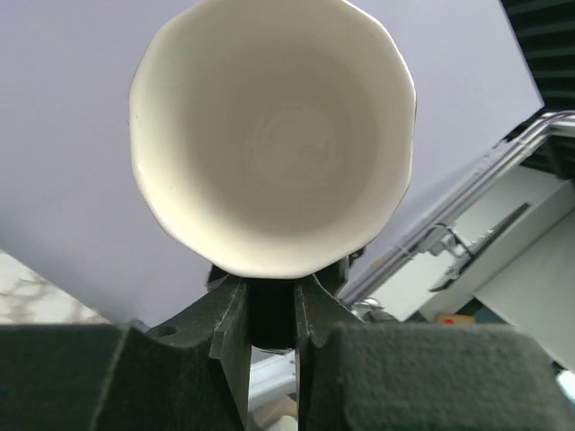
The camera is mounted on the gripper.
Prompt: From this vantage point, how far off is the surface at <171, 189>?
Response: Roughly 11.6 cm.

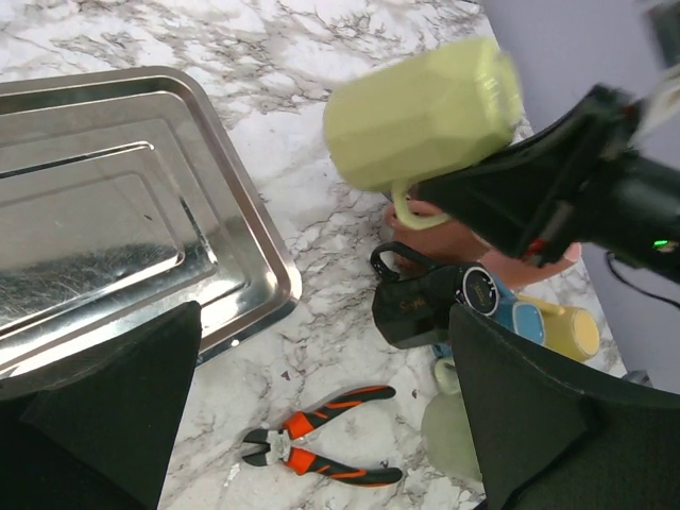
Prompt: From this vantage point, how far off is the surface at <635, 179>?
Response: Roughly 22.0 cm.

